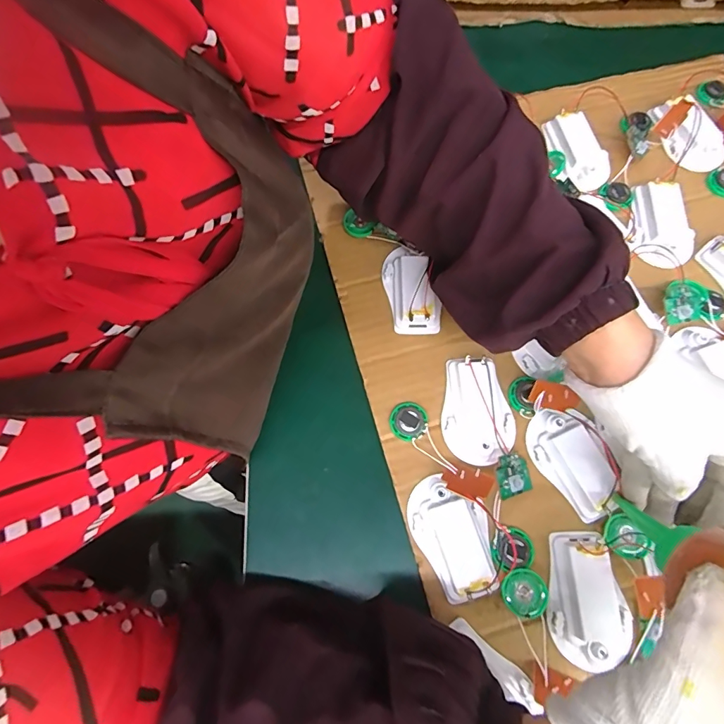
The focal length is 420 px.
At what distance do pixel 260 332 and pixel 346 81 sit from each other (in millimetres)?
142

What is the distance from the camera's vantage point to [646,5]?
0.435 meters

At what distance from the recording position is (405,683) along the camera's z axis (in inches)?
7.89

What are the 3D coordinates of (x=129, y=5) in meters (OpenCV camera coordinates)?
(-0.082, -0.127, 0.150)

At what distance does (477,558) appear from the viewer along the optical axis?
276 millimetres

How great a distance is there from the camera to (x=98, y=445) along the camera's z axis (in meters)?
0.191

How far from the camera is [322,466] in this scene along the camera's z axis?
31.6 cm

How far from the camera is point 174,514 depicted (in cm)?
97.9

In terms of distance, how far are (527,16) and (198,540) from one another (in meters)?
1.073

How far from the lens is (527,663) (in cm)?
26.8

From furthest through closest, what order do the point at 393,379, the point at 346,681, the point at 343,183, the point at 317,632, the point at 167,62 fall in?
1. the point at 393,379
2. the point at 343,183
3. the point at 317,632
4. the point at 346,681
5. the point at 167,62

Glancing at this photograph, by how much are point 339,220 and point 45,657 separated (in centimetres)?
33.6

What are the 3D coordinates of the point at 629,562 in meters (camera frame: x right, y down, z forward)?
(0.180, 0.134, 0.283)

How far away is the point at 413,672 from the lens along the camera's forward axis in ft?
0.669

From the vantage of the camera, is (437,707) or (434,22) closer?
(437,707)

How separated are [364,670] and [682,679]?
0.142m

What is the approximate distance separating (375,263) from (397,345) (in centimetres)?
7.5

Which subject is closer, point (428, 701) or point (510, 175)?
point (428, 701)

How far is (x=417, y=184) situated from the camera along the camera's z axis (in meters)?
0.255

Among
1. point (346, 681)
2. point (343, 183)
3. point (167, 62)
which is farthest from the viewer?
point (343, 183)

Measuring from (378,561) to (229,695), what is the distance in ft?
0.394

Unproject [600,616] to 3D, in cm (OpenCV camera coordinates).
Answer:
(14.9, 16.0, 26.5)

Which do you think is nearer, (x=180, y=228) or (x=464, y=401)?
(x=180, y=228)
